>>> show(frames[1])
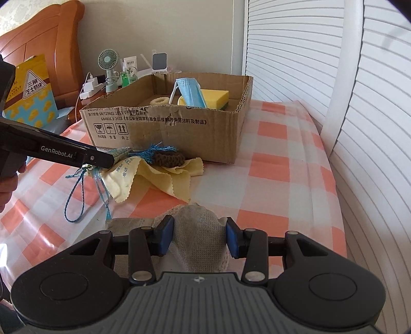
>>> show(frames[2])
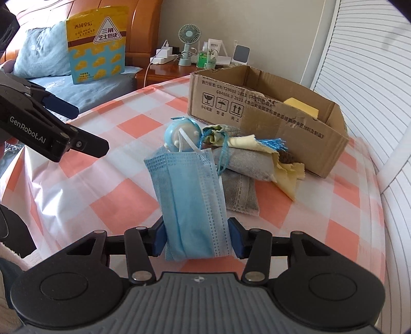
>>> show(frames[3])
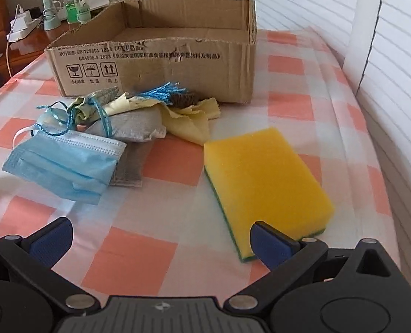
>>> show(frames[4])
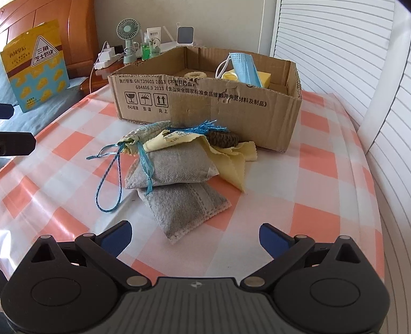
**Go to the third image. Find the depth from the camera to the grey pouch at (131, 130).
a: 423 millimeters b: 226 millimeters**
b

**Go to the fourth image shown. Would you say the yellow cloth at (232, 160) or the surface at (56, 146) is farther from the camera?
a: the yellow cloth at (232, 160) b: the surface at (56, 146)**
b

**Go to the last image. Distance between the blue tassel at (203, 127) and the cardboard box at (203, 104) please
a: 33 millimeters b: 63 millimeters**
a

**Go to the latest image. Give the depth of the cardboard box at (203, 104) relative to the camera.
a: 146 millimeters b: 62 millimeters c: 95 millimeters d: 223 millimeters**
d

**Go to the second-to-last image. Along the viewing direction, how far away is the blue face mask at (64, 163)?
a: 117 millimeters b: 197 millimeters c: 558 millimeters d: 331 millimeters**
b

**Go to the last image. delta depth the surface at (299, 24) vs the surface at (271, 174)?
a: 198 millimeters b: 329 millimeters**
b

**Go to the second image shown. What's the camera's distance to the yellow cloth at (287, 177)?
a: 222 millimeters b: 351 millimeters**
a

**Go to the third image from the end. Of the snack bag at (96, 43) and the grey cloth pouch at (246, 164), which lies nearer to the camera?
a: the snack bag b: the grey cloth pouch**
b

